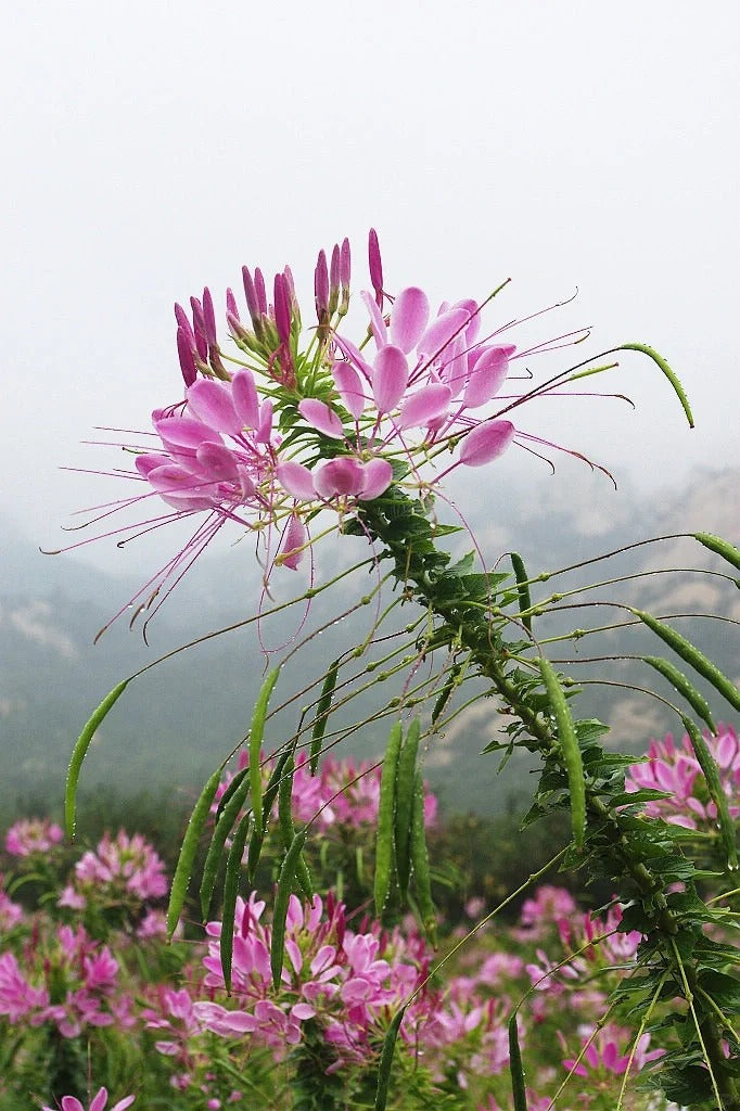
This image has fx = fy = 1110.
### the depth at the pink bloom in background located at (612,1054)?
75.0 cm

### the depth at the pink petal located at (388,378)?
39.3 cm

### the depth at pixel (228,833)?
38.8 cm

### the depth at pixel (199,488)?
40.7 cm

